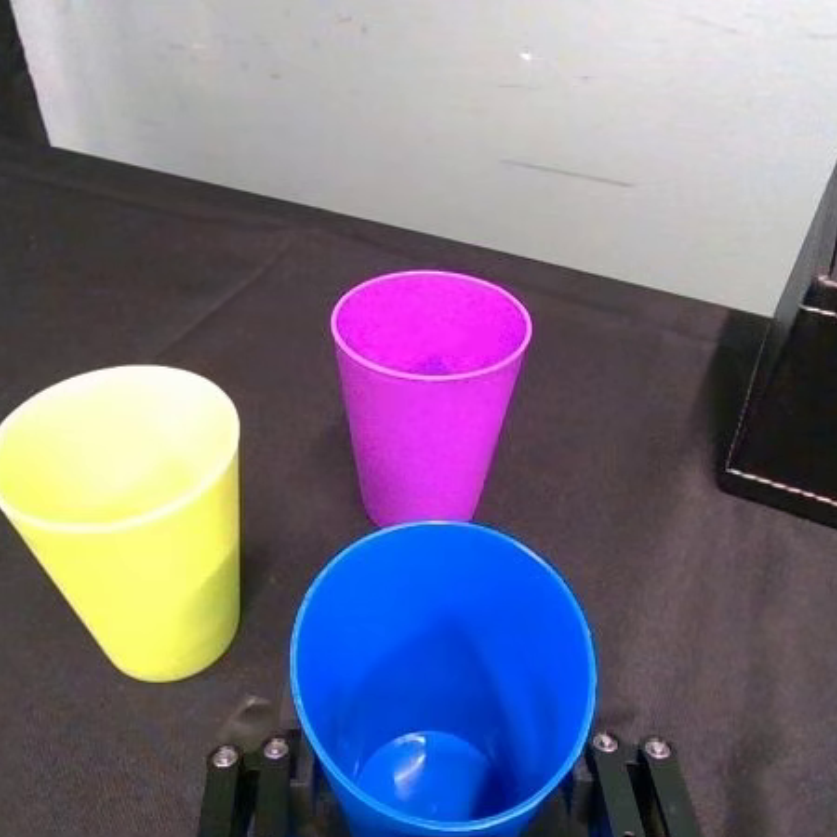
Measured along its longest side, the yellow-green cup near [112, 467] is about 87mm.
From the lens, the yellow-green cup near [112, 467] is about 220mm away.
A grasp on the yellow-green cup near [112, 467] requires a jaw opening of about 56mm.
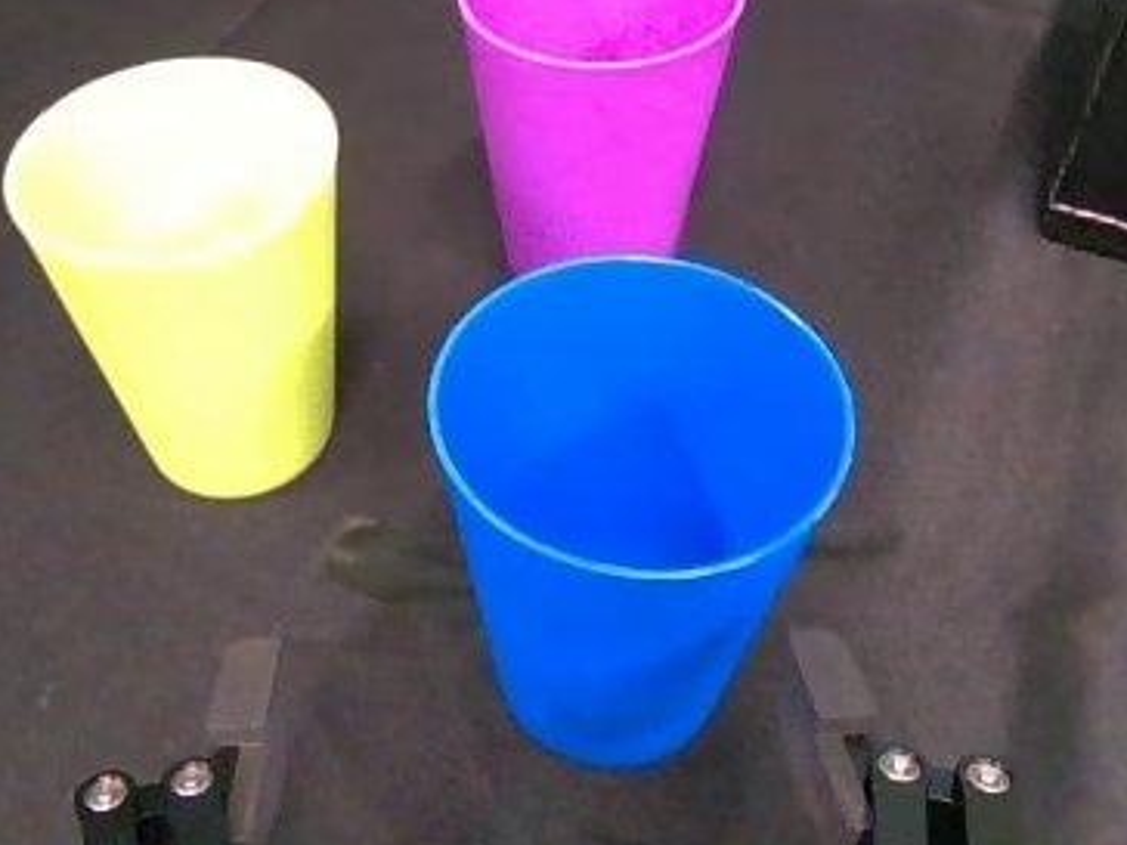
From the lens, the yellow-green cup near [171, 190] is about 267mm away.
